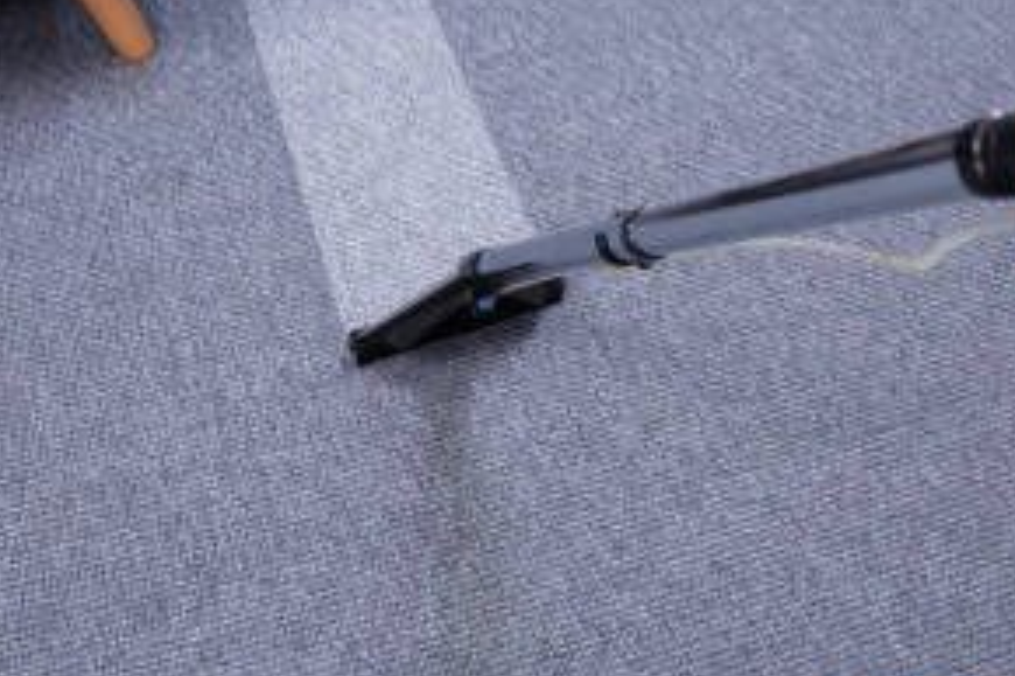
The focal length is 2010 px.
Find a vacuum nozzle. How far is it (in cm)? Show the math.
Location: (449, 313)
Edge pixels: (348, 348), (561, 281)
Size in pixels = sqrt((561 - 348)^2 + (348 - 281)^2) = 223 px
Physical size ≈ 24.2 cm
Depth = focal length * physical size / size in pixels = 2010 * 24.2 / 223 = 218.1 cm
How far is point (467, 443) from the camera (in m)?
2.153
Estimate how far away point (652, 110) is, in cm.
252.1
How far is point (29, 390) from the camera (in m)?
2.148
